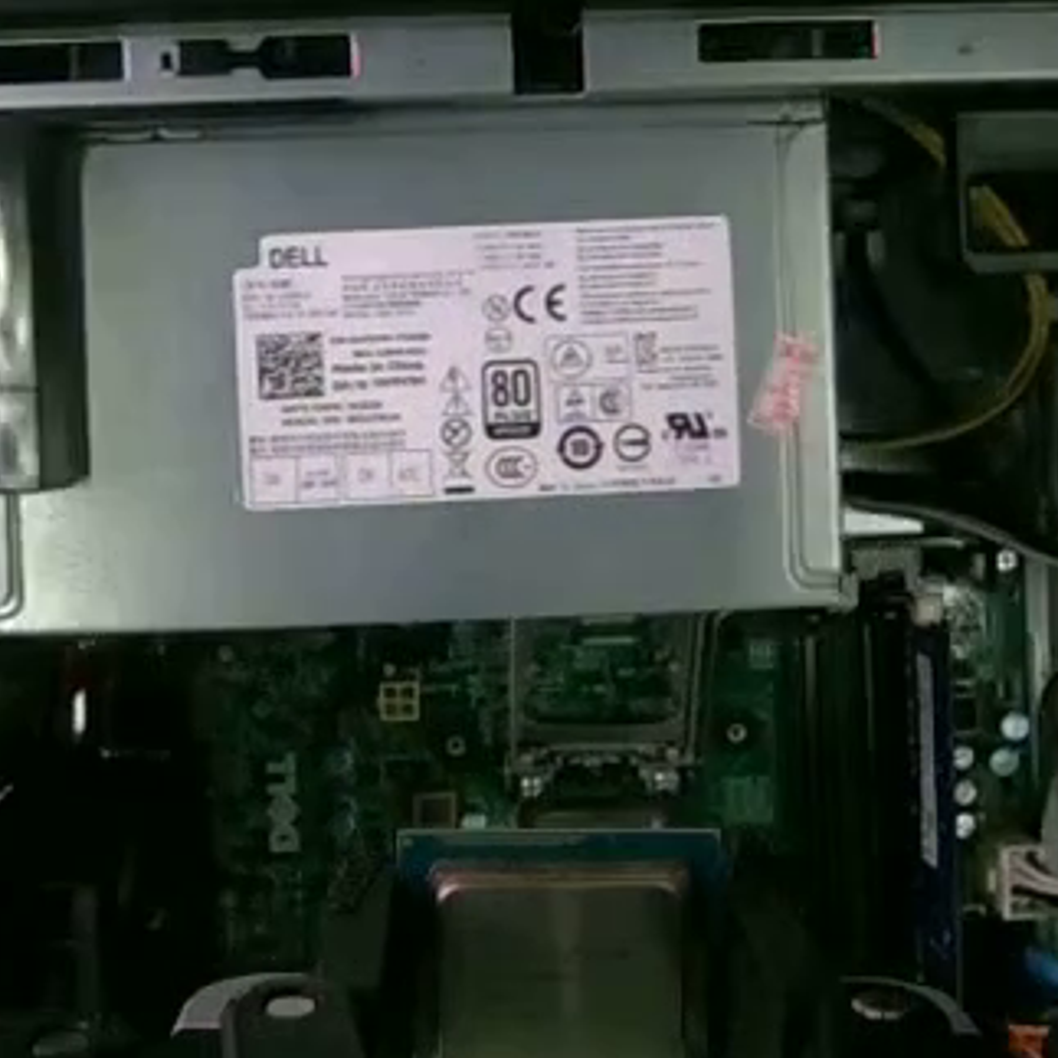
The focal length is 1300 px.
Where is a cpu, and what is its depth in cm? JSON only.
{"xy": [565, 1000], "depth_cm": 14.8}
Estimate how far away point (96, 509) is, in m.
0.202
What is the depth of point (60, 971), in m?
0.202
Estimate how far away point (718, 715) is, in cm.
34.7
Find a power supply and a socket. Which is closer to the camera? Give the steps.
Power supply: pixel (420, 388), depth ≈ 20.3 cm
Socket: pixel (597, 732), depth ≈ 34.1 cm
Compare the depths: 20.3 < 34.1
Closer to the camera: power supply
